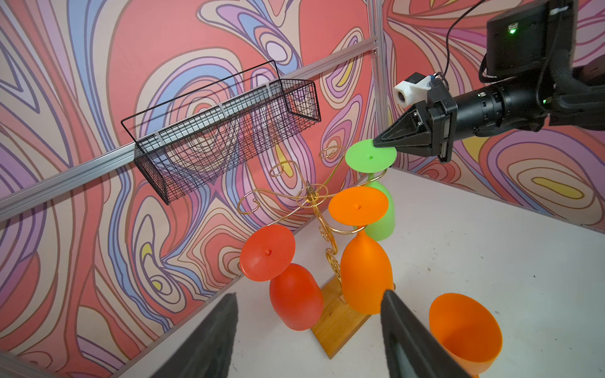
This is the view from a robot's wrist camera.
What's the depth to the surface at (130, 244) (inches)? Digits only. 20.3
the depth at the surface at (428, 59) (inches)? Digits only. 25.7
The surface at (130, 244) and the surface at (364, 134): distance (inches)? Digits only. 33.3
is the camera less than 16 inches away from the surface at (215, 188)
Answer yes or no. No
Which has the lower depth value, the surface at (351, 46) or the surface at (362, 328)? surface at (362, 328)
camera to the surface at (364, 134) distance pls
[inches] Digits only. 34.9
